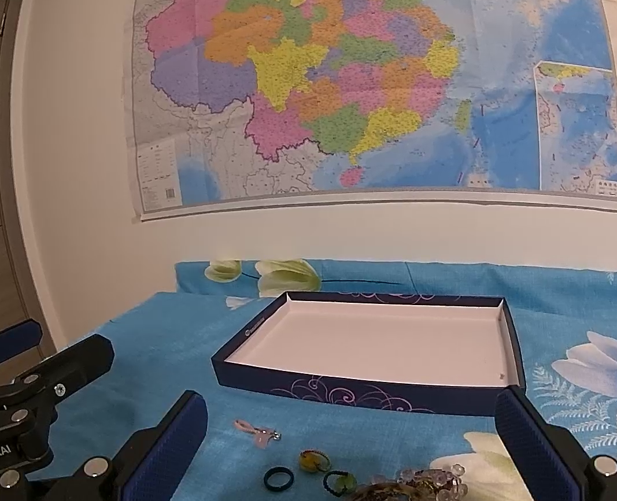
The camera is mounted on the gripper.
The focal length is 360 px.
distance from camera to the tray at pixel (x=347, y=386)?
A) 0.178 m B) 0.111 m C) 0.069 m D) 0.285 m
D) 0.285 m
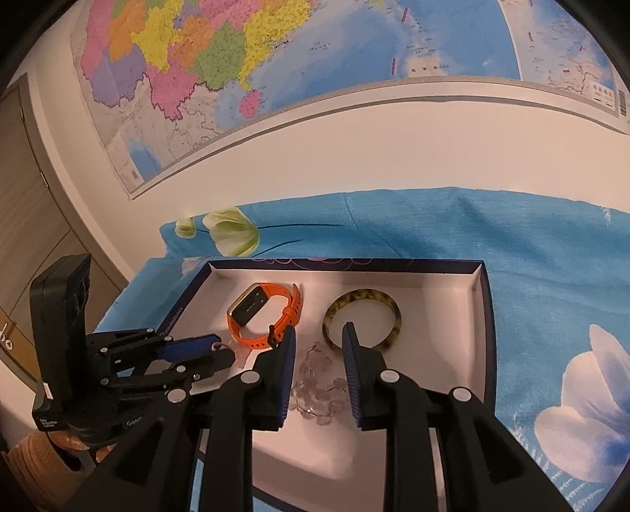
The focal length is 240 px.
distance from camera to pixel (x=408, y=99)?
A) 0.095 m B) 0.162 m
B) 0.162 m
